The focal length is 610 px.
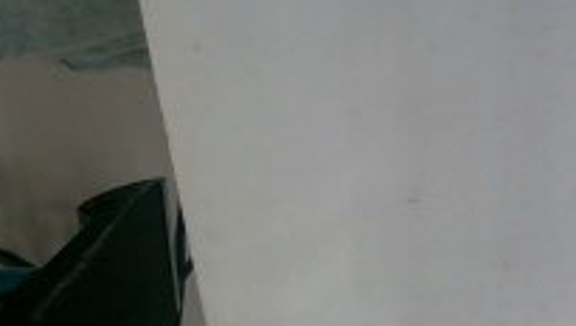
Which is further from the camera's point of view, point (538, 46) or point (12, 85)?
point (12, 85)

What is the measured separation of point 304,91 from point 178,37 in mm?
54

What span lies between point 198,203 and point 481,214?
0.12 m

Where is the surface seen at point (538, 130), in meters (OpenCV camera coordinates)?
(0.103, -0.013, 0.243)

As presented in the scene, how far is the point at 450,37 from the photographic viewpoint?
23.7 centimetres

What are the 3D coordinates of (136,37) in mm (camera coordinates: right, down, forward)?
(-91, -76, 382)

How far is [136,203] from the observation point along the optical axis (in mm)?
92

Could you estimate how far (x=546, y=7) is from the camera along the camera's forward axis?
9.03 inches

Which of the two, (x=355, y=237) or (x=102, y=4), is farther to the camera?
(x=102, y=4)

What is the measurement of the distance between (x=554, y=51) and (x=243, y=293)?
16.7cm

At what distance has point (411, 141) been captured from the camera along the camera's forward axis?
0.25 metres

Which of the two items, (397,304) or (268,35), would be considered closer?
(268,35)

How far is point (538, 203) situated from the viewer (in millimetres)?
251

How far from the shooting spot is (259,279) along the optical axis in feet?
0.89

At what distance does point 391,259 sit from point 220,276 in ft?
0.25

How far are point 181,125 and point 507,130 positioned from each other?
13.4cm

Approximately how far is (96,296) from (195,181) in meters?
0.18

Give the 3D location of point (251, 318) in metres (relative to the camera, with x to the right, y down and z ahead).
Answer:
(-0.016, 0.070, 0.278)

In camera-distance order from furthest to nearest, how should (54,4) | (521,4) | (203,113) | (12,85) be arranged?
(12,85) → (54,4) → (203,113) → (521,4)

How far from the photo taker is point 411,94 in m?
0.24

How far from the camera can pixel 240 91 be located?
0.823 ft

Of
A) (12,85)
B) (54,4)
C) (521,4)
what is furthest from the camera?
(12,85)

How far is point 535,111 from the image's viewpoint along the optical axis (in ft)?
0.79
